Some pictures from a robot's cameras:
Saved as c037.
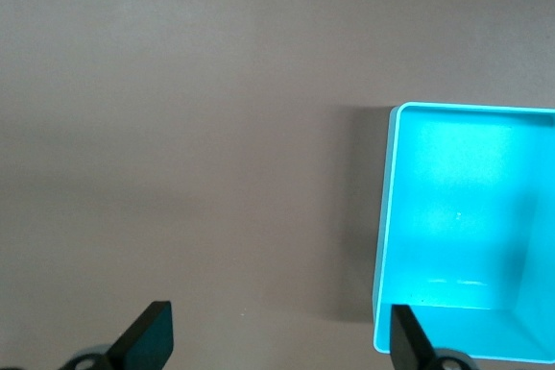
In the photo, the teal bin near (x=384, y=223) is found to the right of the gripper.
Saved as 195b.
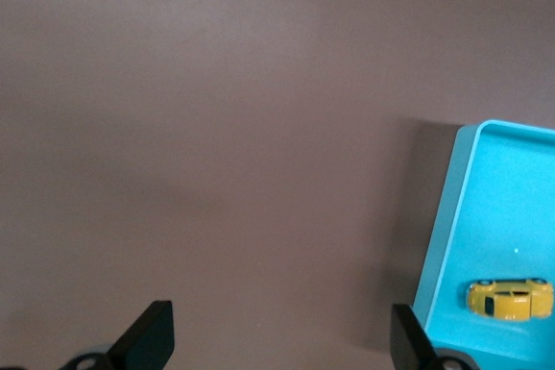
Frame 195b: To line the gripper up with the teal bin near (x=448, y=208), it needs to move 160 mm to the right.
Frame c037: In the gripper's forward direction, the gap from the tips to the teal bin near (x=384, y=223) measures 281 mm.
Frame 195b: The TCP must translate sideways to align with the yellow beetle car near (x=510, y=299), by 263 mm to the right.
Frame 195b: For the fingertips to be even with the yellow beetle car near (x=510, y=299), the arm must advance 280 mm.
